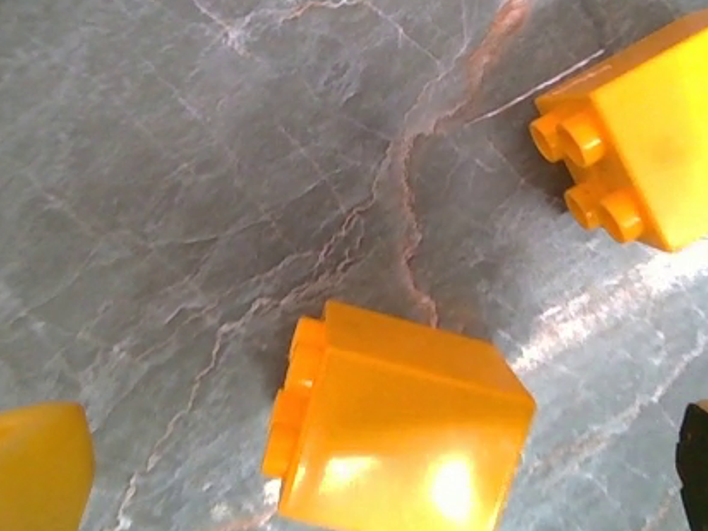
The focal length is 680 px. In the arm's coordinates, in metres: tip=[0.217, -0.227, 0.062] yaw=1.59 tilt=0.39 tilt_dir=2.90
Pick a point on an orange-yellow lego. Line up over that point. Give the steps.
Orange-yellow lego: pixel (398, 418)
Spot straight below the gripper: (362, 385)
Error right in the image ≈ 0.006 m
Error up in the image ≈ -0.006 m
Image right, in the arm's axes = (cos(yaw), sin(yaw)) = (cos(1.59), sin(1.59)) = (-0.019, 1.000)
Image up, in the arm's axes = (-sin(yaw), cos(yaw)) = (-1.000, -0.019)
Move = error right * image right + error up * image up = 0.006 * (-0.019, 1.000) + (-0.006) * (-1.000, -0.019) = (0.006, 0.006) m
New position = tip + move = (0.217, -0.227) + (0.006, 0.006) = (0.223, -0.221) m
Distance to move = sqrt(0.006^2 + 0.006^2) = 0.008 m
Lined up before moving (within 0.02 m)? 0.008 < 0.02, so yes
